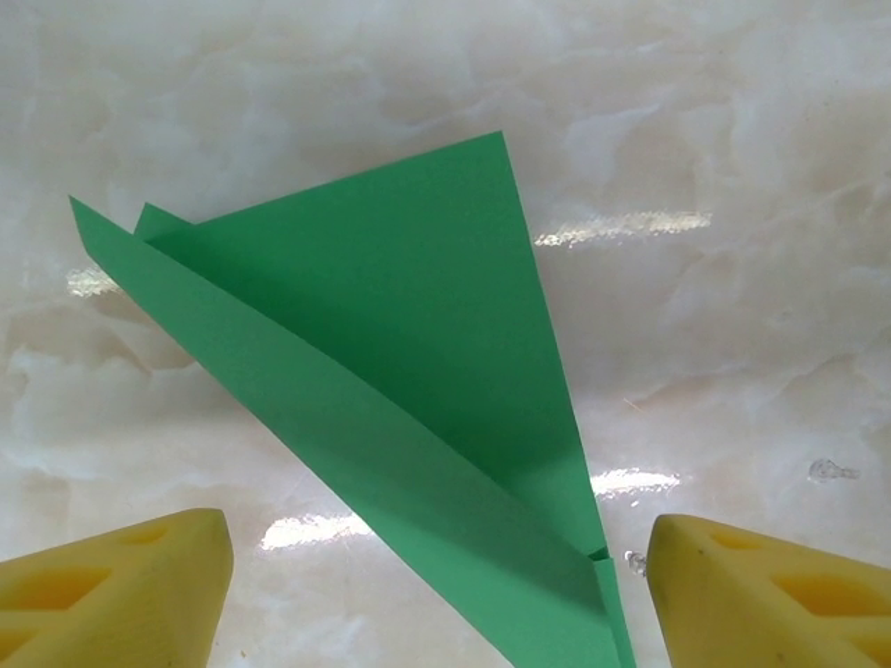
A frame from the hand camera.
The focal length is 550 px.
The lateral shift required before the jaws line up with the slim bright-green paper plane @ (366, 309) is 1.6 cm to the left.
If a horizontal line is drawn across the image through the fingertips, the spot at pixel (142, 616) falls below it.
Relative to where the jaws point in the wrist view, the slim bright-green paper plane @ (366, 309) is 2.5 cm up.
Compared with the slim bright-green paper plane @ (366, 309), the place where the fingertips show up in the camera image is lower.
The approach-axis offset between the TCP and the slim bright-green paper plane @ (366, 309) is 4.1 cm.
